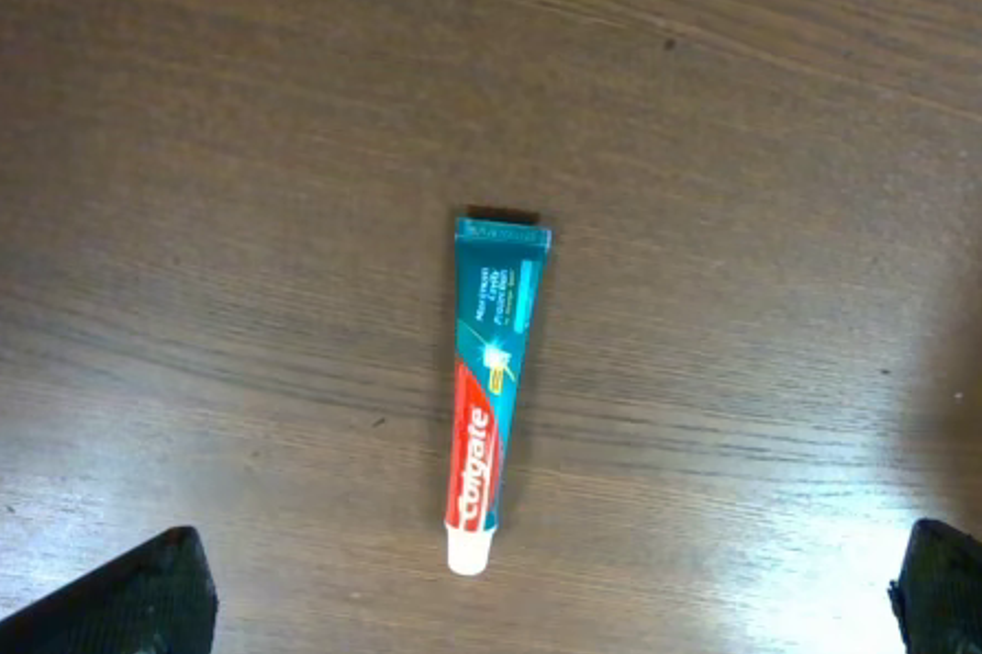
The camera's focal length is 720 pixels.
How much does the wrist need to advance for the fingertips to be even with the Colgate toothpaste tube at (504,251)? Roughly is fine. 7 inches
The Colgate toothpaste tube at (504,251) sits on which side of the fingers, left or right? left
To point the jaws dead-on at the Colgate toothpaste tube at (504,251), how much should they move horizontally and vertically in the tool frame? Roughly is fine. left 1 inch and down 1 inch
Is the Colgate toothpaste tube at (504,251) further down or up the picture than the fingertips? up
